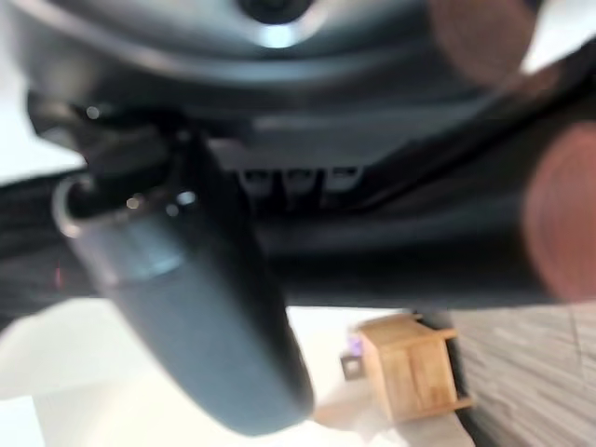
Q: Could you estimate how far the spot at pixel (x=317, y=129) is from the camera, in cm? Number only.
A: 6.4
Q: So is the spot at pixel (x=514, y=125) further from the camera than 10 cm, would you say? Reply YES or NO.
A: NO
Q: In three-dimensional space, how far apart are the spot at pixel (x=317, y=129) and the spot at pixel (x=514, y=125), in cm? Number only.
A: 4.9
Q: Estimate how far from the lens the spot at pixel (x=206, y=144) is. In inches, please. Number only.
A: 2.4
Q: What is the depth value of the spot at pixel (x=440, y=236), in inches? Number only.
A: 3.1
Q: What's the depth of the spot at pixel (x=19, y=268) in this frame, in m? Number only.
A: 0.140
